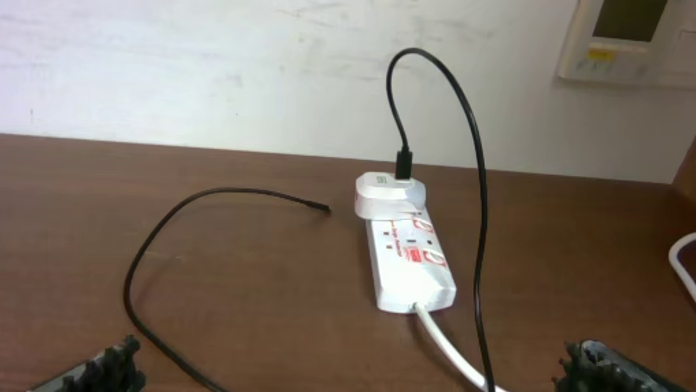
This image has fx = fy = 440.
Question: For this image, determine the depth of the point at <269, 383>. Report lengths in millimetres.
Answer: 287

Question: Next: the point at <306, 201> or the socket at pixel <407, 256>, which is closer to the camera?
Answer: socket at pixel <407, 256>

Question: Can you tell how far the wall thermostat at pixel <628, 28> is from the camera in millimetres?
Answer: 554

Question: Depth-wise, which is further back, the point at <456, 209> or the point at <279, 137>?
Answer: point at <279, 137>

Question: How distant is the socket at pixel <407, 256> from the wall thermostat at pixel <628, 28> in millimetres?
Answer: 433

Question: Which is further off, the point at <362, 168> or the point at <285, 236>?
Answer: point at <362, 168>

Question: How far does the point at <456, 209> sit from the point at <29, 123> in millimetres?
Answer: 564

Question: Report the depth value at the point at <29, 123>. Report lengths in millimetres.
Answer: 586

